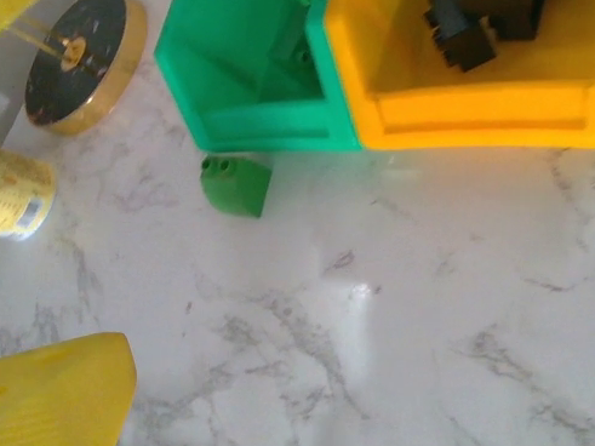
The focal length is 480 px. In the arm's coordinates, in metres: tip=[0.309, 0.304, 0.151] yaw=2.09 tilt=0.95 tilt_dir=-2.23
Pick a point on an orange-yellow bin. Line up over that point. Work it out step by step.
Orange-yellow bin: at (556, 89)
Where the gripper would land: (520, 377)
Error right in the image ≈ 0.037 m
Error up in the image ≈ 0.101 m
Image right, in the arm's axes = (cos(yaw), sin(yaw)) = (cos(2.09), sin(2.09)) = (-0.496, 0.868)
Image up, in the arm's axes = (-sin(yaw), cos(yaw)) = (-0.868, -0.496)
Move = error right * image right + error up * image up = 0.037 * (-0.496, 0.868) + 0.101 * (-0.868, -0.496) = (-0.106, -0.018) m
Target = tip + move = (0.309, 0.304) + (-0.106, -0.018) = (0.203, 0.286) m
Length of the move = sqrt((-0.106)^2 + (-0.018)^2) = 0.108 m
Lined up to begin with (within 0.02 m)? 0.108 >= 0.02, so no
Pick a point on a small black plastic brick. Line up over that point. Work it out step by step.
Small black plastic brick: at (459, 36)
Where the gripper would land: (520, 377)
Error right in the image ≈ -0.002 m
Error up in the image ≈ 0.152 m
Image right, in the arm's axes = (cos(yaw), sin(yaw)) = (cos(2.09), sin(2.09)) = (-0.496, 0.868)
Image up, in the arm's axes = (-sin(yaw), cos(yaw)) = (-0.868, -0.496)
Move = error right * image right + error up * image up = -0.002 * (-0.496, 0.868) + 0.152 * (-0.868, -0.496) = (-0.131, -0.077) m
Target = tip + move = (0.309, 0.304) + (-0.131, -0.077) = (0.178, 0.227) m
Length of the move = sqrt((-0.131)^2 + (-0.077)^2) = 0.152 m
Lined up to begin with (within 0.02 m)? 0.152 >= 0.02, so no
